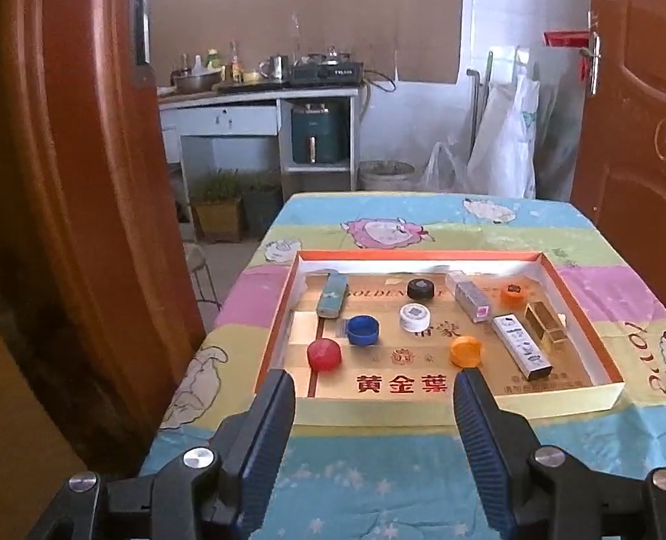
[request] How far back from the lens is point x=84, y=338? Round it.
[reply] 10 in
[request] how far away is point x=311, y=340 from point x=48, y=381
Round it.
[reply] 9 in
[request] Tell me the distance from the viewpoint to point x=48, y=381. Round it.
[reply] 8 in
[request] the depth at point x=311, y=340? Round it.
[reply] 15 in
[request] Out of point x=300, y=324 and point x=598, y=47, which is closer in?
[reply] point x=300, y=324
